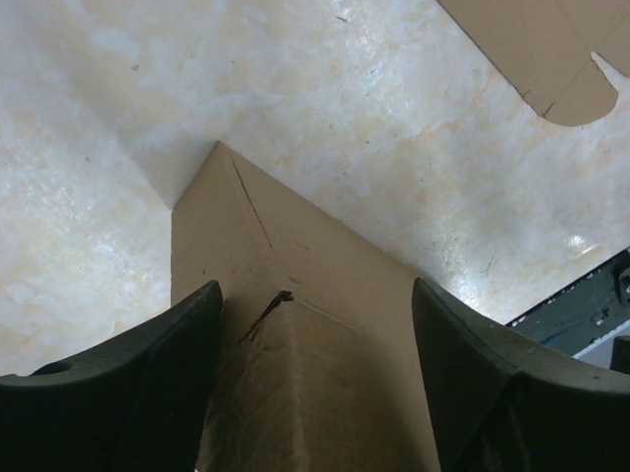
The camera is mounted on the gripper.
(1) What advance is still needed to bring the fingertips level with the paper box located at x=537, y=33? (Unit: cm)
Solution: Roughly 23.4 cm.
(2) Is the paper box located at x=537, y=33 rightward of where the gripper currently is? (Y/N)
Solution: Y
